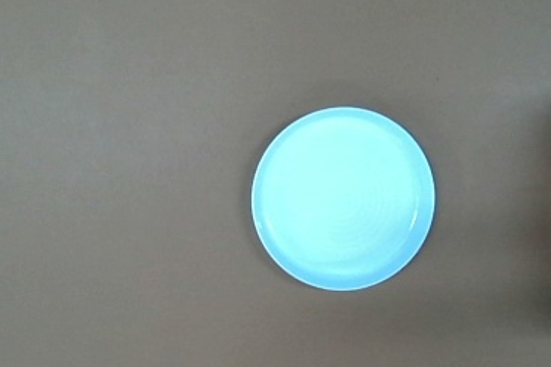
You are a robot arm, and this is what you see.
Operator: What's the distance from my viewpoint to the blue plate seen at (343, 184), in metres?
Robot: Seen from the camera, the blue plate seen at (343, 184) lies at a depth of 0.601 metres.
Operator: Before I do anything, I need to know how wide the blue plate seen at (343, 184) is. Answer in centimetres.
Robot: Width-wise, the blue plate seen at (343, 184) comes in at 18.5 centimetres.
